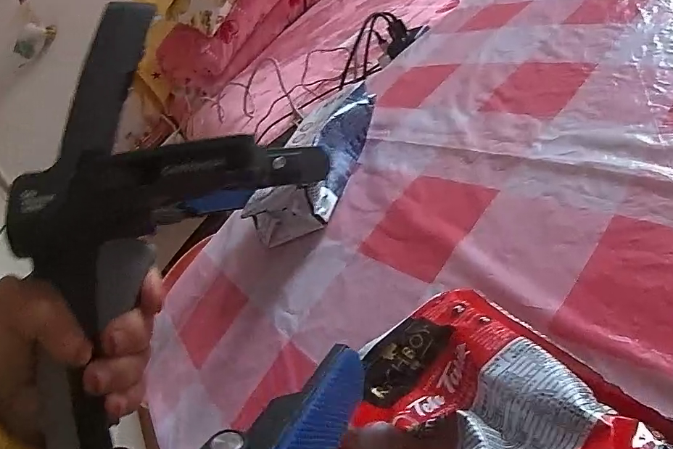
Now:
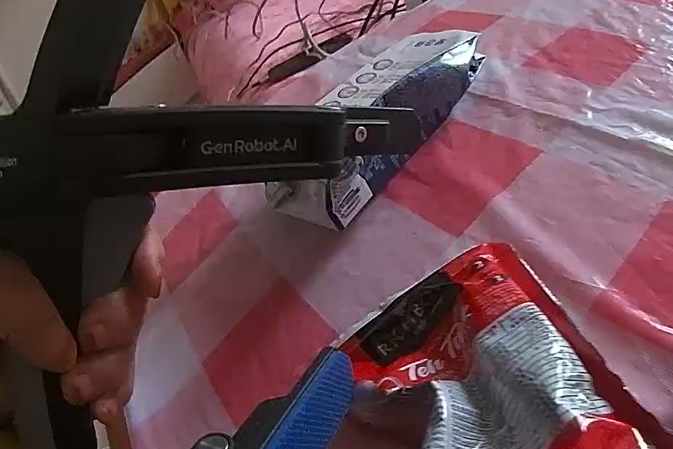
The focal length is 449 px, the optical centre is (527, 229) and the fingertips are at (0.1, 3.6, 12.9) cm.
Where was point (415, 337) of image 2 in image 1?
[408, 378]
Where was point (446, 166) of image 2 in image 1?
[416, 220]
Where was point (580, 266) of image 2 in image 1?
[536, 293]
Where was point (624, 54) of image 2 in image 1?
[571, 80]
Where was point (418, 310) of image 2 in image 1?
[409, 353]
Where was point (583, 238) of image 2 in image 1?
[539, 266]
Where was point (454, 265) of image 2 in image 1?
[430, 310]
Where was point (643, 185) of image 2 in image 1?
[592, 206]
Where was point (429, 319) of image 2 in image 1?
[422, 360]
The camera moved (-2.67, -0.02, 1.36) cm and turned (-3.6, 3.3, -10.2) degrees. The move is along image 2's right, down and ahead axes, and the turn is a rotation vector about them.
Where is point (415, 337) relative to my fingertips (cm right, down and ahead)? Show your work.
In image 1: (408, 378)
Lens distortion: too large to triangulate
Estimated depth ≈ 11.8 cm
Right of the camera ≈ -3.1 cm
Down from the camera ≈ 3.0 cm
From the fingertips = (right, down, depth) - fingertips = (-3.1, 3.0, 11.8) - (0.1, 3.6, 12.9) = (-3.2, -0.6, -1.1) cm
Between the fingers? maybe
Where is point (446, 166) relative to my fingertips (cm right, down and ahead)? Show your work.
In image 1: (416, 220)
Lens distortion: small
Corrected for the turn = (416, 220) rotated by (3.6, -3.3, 10.2) degrees = (394, 169)
Shift in x = 394 - 446 = -52 px
Pixels from centre = 394 - 527 = -133 px
Depth = (focal length * move right - pixels from centre * move ahead) / shift = (449 * (-2.67) - (-133) * 1.36) / (-52) = (-1198.83 - (-180.88)) / (-52) = -1017.95 / (-52) = 19.6 cm
Right of the camera = (x - centre x) * depth / focal length = (446 - 527) * 19.6 / 449 = -3.5 cm
Down from the camera = (y - centre y) * depth / focal length = (166 - 229) * 19.6 / 449 = -2.8 cm
From the fingertips = (right, down, depth) - fingertips = (-3.5, -2.8, 19.6) - (0.1, 3.6, 12.9) = (-3.6, -6.4, 6.7) cm
Between the fingers? no
